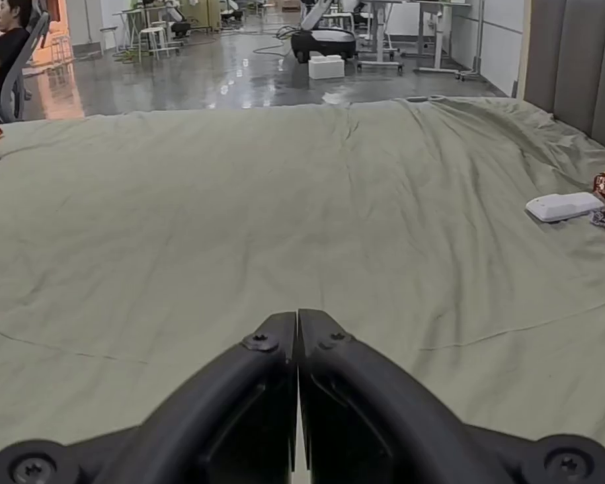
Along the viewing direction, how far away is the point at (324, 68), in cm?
Depth: 305.5 cm.
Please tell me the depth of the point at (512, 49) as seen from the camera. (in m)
It's about 2.166 m away.
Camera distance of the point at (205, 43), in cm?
It's roughly 517.5 cm from the lens.
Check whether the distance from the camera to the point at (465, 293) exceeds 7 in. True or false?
true
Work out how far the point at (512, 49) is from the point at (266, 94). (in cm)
Looks like 196.0 cm.
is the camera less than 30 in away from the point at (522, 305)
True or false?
true
